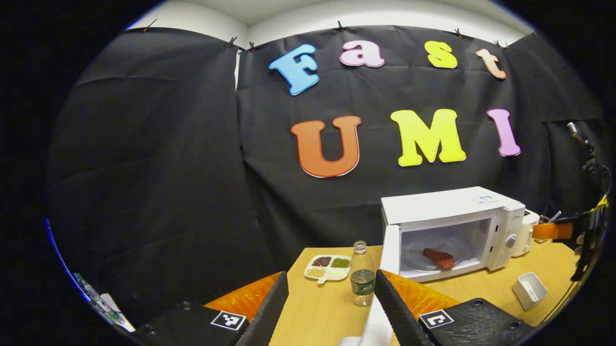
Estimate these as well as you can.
In terms of distance to the camera, which is greater: point column 273, row 200 or point column 216, row 153? Answer: point column 273, row 200
So is point column 310, row 321 further from the camera than 0.1 m, would you say? Answer: yes
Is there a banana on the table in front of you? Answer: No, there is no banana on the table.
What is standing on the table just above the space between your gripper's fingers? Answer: A clear bottle.
What depth does the camera see the white microwave at column 450, row 212 at, in m? Answer: approx. 0.342 m
Point column 362, row 309 or point column 264, row 255, farther from camera? Answer: point column 264, row 255
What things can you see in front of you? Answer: I can see a white microwave, a bottle, a divided tray of small food pieces, a small white container, a wooden table, and colorful letters on a black curtain.
